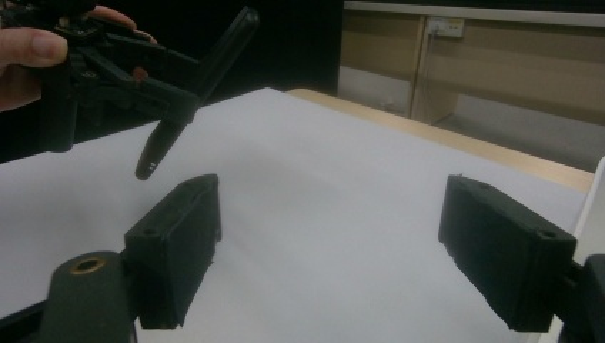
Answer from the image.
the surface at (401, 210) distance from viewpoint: 32.3 cm.
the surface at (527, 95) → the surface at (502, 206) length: 168.9 cm.
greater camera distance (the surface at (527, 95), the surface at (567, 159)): The surface at (567, 159).
